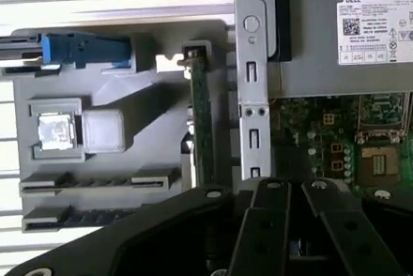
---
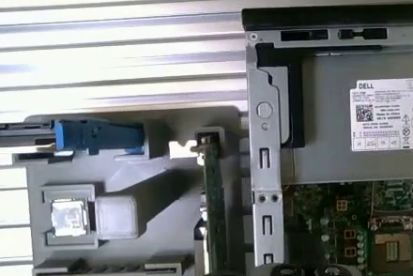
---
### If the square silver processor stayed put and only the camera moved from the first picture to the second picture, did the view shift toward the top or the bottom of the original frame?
The top

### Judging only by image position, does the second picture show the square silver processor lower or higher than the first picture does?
Lower

